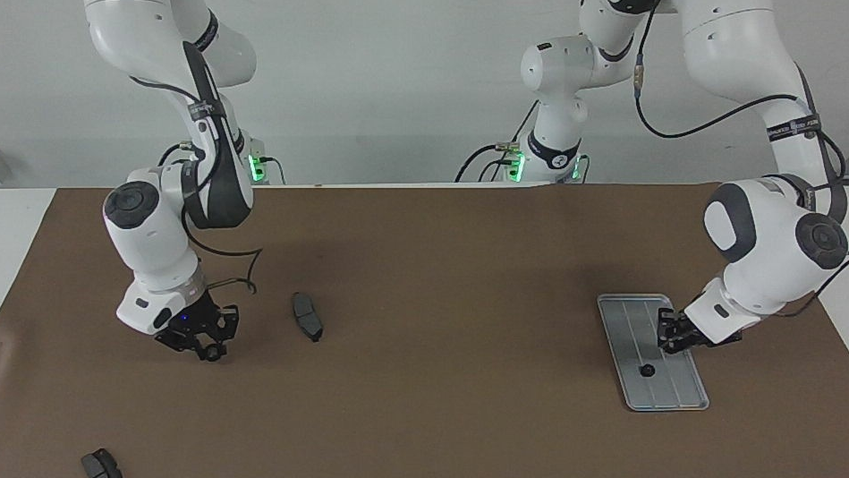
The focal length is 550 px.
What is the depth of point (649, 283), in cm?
109.3
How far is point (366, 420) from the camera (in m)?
0.921
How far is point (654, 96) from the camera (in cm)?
183.0
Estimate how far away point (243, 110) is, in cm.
179.5
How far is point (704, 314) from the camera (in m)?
0.768
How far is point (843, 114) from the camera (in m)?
1.914
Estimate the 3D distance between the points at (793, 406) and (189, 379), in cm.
104.8
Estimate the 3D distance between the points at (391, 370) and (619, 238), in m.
0.573
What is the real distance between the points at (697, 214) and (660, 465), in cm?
60.5
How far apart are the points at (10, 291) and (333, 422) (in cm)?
68.5
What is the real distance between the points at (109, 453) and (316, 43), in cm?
126.0
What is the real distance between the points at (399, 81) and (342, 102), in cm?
19.9
